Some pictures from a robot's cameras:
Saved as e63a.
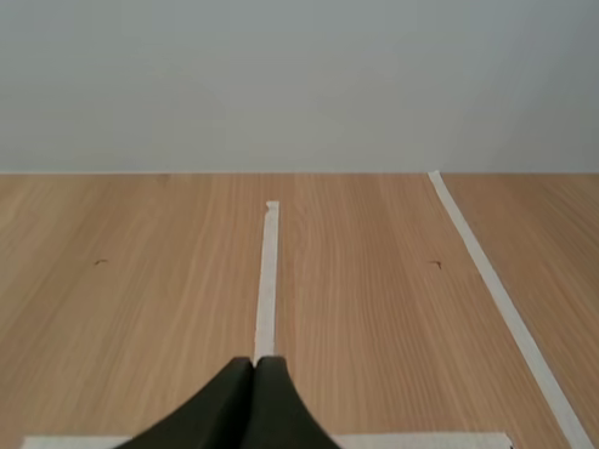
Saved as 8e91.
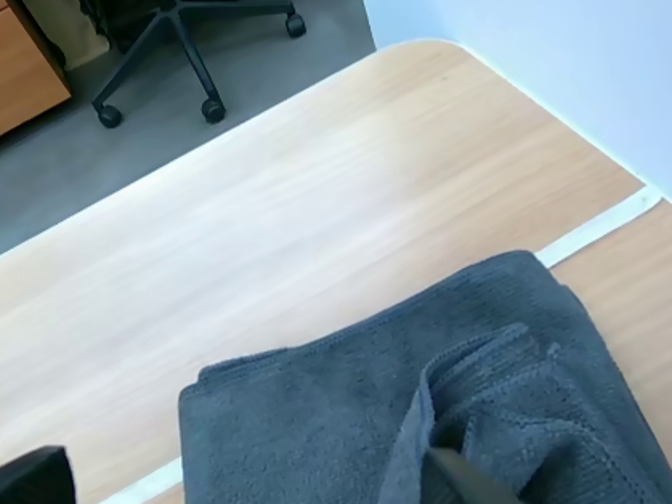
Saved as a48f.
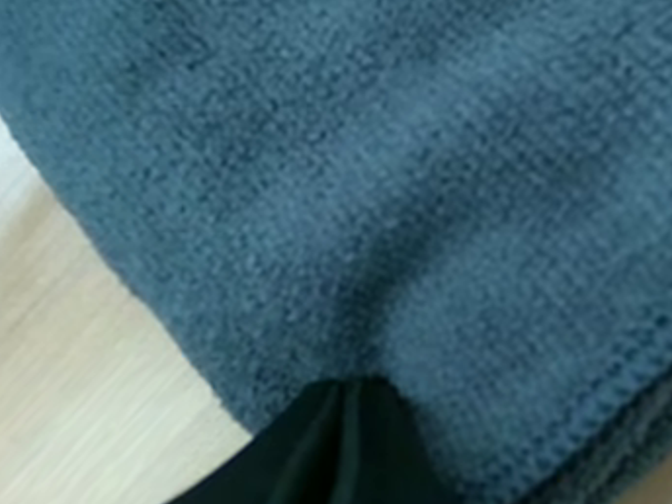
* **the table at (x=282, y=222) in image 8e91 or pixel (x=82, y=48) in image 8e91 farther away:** Pixel (x=82, y=48) in image 8e91.
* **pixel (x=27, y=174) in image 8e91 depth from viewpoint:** 72.9 inches.
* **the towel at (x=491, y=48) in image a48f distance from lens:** 4.2 inches.
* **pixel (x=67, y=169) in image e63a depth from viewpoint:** 19.1 inches.
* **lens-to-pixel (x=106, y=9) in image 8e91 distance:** 85.9 inches.
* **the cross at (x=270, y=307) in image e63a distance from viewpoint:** 12.5 inches.
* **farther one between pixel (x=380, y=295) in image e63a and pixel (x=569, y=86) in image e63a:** Pixel (x=569, y=86) in image e63a.
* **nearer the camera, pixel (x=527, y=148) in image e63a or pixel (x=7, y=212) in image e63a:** Pixel (x=7, y=212) in image e63a.
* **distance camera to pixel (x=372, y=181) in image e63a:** 18.6 inches.
